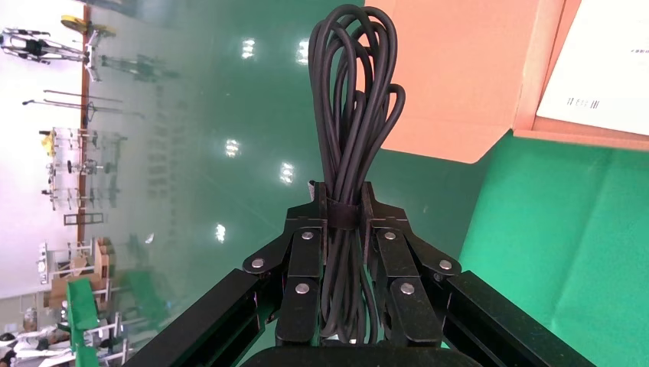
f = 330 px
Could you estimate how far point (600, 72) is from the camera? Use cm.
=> Close to 31.7 centimetres.
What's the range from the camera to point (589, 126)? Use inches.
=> It's about 12.8 inches away.
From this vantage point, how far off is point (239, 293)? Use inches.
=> Roughly 3.7 inches from the viewpoint.
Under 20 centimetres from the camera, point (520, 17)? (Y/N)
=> N
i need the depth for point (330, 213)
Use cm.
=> It's 15.3 centimetres away.
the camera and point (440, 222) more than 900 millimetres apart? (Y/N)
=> N
